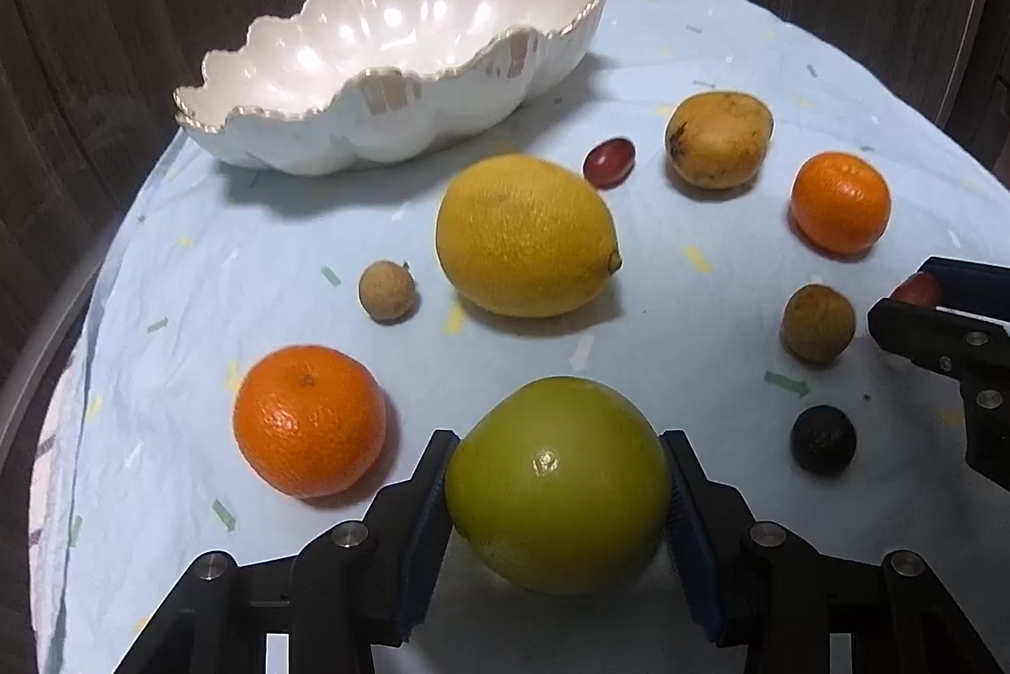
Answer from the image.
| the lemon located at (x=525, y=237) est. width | 0.056 meters |
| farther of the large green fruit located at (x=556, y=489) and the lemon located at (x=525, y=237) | the lemon |
